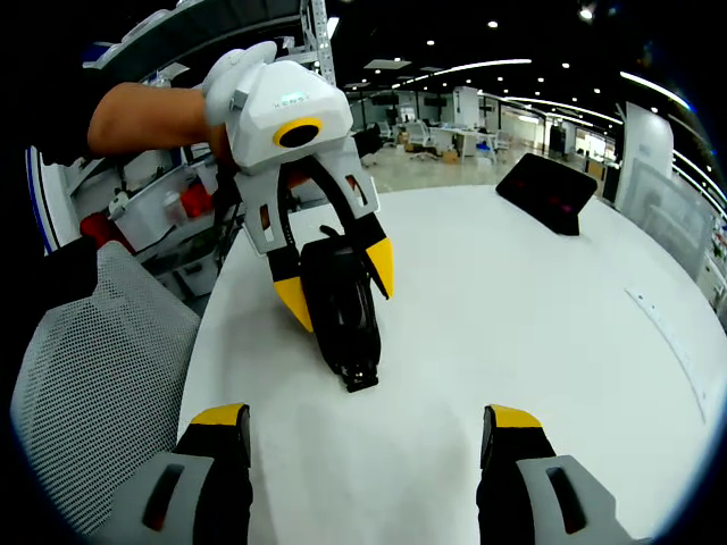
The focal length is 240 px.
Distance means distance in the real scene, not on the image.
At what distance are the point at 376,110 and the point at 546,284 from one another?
5867mm

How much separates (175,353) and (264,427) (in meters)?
0.150

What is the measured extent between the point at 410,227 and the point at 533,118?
5.952 metres

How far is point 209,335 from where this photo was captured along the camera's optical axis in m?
0.227

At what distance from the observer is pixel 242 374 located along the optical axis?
18.5cm

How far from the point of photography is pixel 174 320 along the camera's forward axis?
217mm

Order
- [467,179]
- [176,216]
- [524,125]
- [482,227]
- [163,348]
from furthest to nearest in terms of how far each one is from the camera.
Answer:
[524,125] > [467,179] > [176,216] > [482,227] > [163,348]

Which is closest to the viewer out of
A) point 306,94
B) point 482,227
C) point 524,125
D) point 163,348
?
point 306,94

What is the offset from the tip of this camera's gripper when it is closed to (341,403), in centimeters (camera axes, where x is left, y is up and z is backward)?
(2.2, -2.1, -3.5)

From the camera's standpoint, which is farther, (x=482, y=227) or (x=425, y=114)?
(x=425, y=114)

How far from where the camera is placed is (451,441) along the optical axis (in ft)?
0.421

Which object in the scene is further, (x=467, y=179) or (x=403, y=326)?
(x=467, y=179)

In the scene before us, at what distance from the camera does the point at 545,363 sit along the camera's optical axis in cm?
15.6

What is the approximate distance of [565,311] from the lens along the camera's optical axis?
0.192 meters

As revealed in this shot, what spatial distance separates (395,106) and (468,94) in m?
1.729

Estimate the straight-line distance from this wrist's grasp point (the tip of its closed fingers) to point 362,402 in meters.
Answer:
0.040

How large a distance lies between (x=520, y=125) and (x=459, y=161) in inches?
87.00

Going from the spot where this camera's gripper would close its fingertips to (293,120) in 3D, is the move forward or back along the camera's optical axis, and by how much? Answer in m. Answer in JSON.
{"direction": "back", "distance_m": 0.035}

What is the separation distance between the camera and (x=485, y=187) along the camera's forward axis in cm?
49.3

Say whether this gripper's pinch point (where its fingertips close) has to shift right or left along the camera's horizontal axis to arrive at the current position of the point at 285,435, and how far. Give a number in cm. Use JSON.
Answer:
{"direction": "left", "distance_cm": 6.2}

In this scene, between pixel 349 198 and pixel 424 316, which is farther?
pixel 424 316

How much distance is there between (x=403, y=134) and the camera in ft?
13.951

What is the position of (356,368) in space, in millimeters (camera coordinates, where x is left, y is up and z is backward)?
(7, -56, -164)

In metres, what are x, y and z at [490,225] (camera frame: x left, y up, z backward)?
(-0.200, 0.104, -0.343)

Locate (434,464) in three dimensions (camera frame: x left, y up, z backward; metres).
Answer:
(-0.043, -0.111, -0.118)

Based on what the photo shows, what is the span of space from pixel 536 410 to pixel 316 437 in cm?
16.2

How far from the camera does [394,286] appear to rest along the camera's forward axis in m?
0.252
